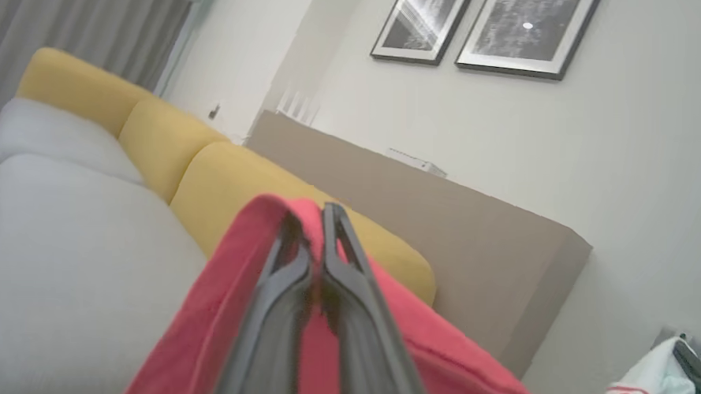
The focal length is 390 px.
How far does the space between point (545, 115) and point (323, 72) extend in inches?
48.77

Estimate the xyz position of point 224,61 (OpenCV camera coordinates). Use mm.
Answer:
(-840, -905, 2473)

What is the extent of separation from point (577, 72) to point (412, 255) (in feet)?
2.775

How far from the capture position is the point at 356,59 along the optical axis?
79.63 inches

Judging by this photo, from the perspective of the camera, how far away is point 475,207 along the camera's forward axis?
106.9 centimetres

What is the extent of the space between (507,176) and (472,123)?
0.849ft

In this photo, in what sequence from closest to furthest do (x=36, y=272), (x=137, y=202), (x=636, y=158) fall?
(x=36, y=272) → (x=636, y=158) → (x=137, y=202)

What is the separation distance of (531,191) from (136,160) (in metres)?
1.910

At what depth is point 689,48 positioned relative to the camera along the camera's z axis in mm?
1099

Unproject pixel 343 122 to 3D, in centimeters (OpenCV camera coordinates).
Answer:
(-4.0, -37.3, 193.5)

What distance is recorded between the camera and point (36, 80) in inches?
83.82

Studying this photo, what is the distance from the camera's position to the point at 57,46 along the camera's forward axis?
9.069 ft

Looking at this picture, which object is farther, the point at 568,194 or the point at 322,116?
the point at 322,116

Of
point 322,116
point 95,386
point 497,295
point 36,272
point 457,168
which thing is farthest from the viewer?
point 322,116

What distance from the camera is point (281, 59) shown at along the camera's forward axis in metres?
1.985

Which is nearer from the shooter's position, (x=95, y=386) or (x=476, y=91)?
(x=95, y=386)

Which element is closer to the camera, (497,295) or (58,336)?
(58,336)

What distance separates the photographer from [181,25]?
3335 millimetres

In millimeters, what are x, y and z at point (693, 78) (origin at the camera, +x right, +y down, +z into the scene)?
(917, -318, 1074)

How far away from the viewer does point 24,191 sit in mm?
933

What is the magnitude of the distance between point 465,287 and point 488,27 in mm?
1064

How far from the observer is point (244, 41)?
236.2cm

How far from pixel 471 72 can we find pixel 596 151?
0.561m
